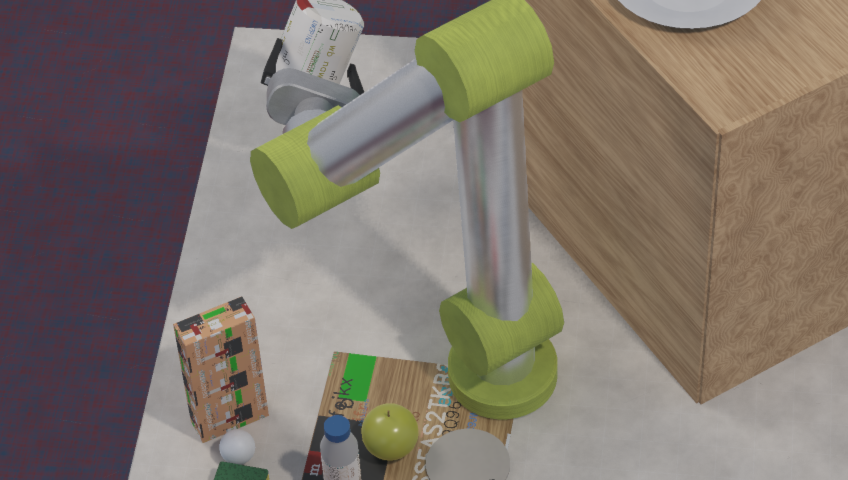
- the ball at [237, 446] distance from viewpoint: 3.0 m.
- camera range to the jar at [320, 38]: 3.1 m.
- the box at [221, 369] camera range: 2.9 m.
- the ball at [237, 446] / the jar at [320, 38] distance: 0.5 m.
